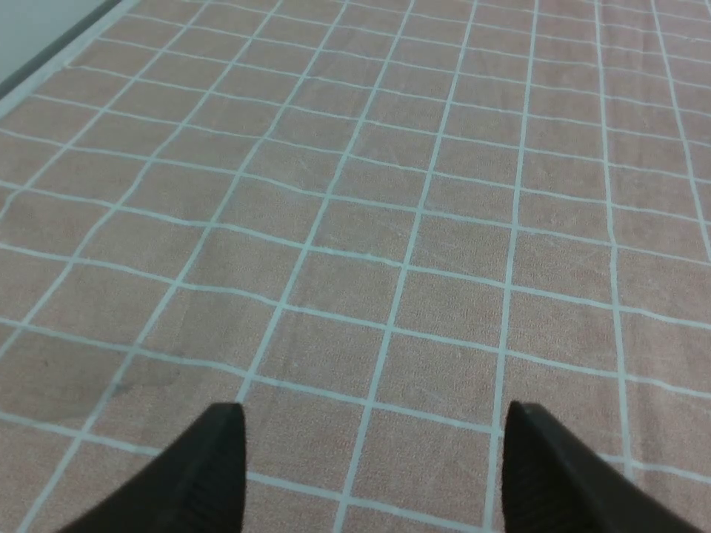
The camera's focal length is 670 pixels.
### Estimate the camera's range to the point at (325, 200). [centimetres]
Approximately 32.2 centimetres

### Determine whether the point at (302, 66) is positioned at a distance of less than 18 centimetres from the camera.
No

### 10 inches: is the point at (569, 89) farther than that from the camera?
Yes

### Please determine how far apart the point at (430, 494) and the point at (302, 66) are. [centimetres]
Approximately 28.6 centimetres

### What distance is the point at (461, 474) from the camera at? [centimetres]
Approximately 22.3 centimetres

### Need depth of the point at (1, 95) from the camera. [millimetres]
Approximately 381 millimetres

